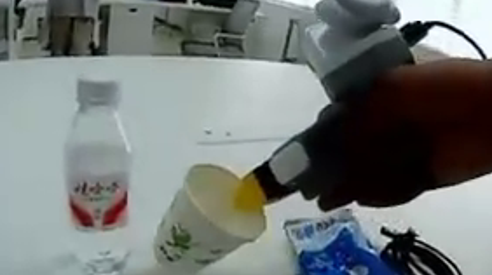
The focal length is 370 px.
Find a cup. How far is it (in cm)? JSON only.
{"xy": [199, 230], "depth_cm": 26.6}
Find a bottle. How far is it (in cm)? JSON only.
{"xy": [98, 154], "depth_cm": 24.1}
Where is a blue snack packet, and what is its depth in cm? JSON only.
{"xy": [348, 274], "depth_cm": 34.2}
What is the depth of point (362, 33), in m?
0.217
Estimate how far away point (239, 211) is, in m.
0.283
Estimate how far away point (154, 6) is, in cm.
297.1
